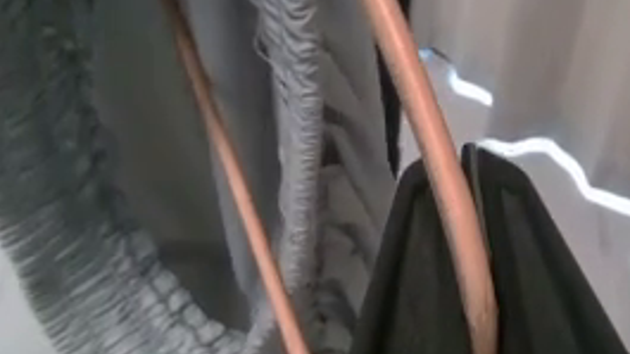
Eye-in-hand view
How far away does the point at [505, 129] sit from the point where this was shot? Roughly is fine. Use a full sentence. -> The point at [505, 129] sits 161 cm from the camera.
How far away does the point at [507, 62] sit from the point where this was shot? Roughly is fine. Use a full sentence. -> The point at [507, 62] sits 151 cm from the camera.
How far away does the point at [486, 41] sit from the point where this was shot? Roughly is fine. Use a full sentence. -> The point at [486, 41] sits 158 cm from the camera.
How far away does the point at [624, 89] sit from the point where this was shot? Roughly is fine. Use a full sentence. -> The point at [624, 89] sits 135 cm from the camera.
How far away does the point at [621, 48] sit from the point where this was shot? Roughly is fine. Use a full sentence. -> The point at [621, 48] sits 132 cm from the camera.
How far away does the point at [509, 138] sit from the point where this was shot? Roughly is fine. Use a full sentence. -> The point at [509, 138] sits 162 cm from the camera.
